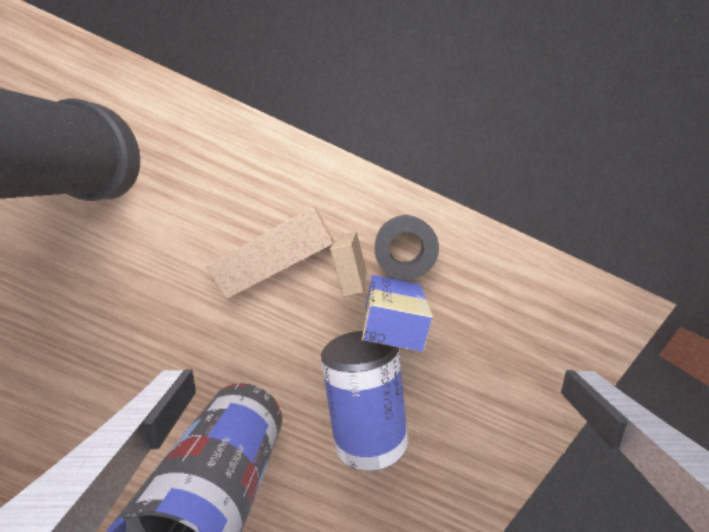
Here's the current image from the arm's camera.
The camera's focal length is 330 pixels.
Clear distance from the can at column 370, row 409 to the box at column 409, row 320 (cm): 2
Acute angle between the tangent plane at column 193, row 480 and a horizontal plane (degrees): 89
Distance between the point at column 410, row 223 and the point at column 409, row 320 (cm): 9
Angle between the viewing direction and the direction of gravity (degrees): 15
